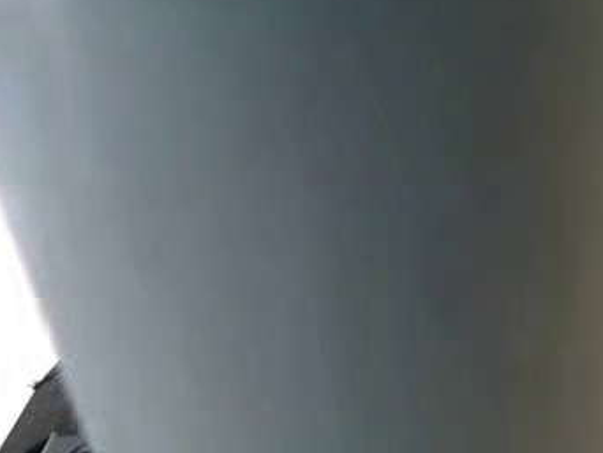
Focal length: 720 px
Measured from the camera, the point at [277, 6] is 40 millimeters away.
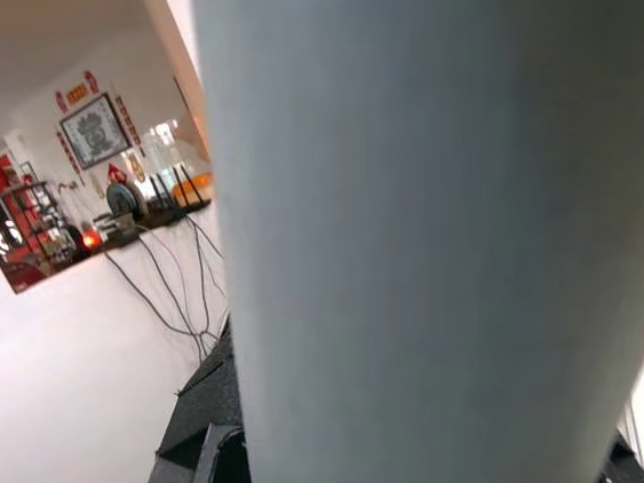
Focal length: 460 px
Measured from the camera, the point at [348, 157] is 45 millimeters away.
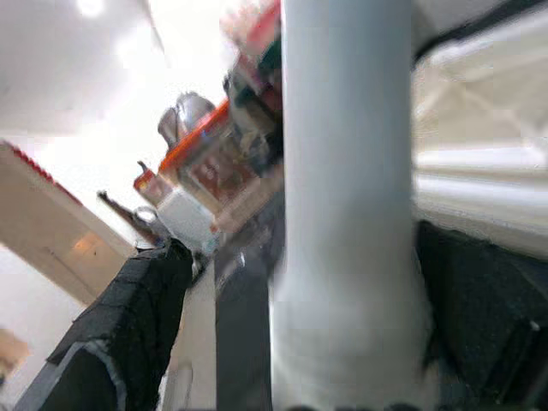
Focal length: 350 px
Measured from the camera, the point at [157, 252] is 87 millimeters away.
